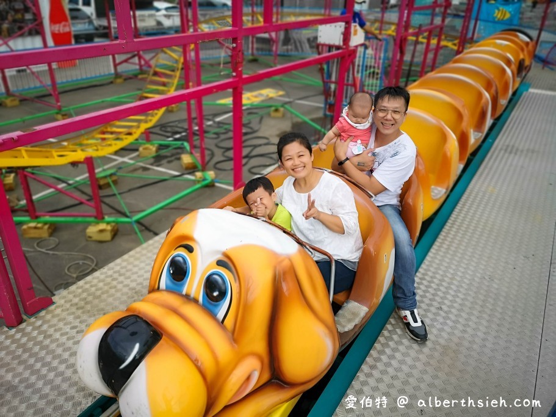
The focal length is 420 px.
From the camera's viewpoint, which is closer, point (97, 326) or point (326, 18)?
point (97, 326)

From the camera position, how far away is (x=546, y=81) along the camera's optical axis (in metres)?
7.63

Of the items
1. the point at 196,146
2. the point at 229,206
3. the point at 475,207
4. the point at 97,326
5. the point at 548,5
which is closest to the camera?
the point at 97,326

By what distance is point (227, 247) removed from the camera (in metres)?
1.29

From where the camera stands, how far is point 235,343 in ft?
4.02

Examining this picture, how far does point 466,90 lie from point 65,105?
7.68 meters

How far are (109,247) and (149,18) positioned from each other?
1311 cm

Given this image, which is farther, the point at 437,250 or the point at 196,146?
the point at 196,146

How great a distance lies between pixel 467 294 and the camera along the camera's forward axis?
7.60 feet

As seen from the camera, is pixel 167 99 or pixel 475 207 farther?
pixel 475 207

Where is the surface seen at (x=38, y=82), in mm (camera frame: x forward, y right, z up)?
(10000, -5707, 3006)

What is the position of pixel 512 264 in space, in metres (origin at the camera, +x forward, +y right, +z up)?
(2.59, 1.45, -0.35)

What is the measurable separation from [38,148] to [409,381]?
416cm

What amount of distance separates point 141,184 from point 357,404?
4.37 meters

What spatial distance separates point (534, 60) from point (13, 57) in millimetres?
12557

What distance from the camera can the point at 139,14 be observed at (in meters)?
14.4

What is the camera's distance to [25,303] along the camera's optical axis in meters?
2.03

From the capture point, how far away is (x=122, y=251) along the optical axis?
402 cm

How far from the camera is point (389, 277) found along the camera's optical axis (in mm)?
1896

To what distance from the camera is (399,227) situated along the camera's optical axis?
204 centimetres

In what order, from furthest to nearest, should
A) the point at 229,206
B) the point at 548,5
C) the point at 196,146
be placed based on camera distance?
the point at 548,5 > the point at 196,146 > the point at 229,206

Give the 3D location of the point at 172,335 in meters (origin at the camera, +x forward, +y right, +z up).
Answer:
(1.16, -0.29, -0.35)

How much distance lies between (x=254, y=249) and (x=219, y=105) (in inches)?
301
